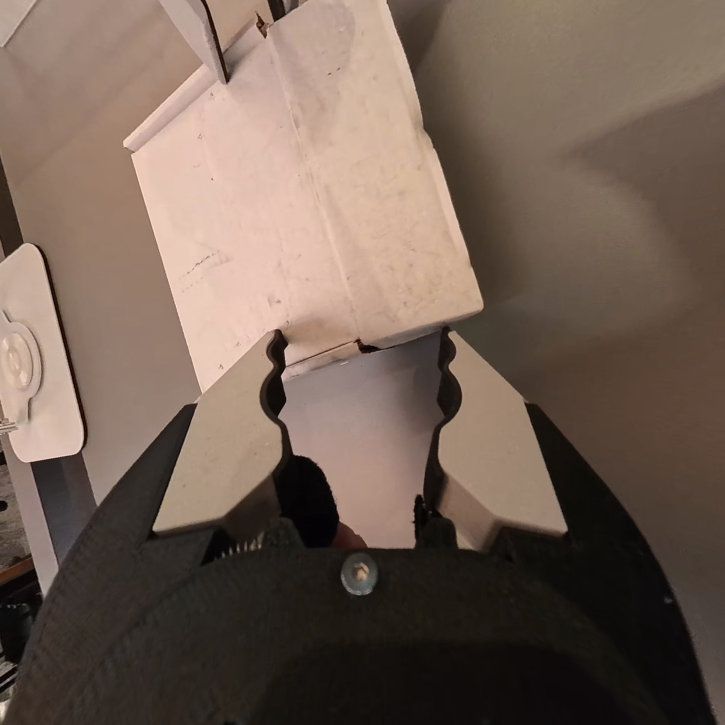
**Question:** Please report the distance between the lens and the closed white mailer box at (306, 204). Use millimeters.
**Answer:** Roughly 137 mm from the viewpoint.

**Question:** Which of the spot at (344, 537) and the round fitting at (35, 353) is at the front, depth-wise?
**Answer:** Going with the spot at (344, 537).

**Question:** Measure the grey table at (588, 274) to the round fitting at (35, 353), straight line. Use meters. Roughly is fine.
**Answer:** It's about 0.49 m.

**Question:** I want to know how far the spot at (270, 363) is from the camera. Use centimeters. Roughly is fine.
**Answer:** That's 11 cm.

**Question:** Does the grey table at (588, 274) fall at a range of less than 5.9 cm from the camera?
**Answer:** No

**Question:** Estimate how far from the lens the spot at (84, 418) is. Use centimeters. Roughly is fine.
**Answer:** Around 31 cm.

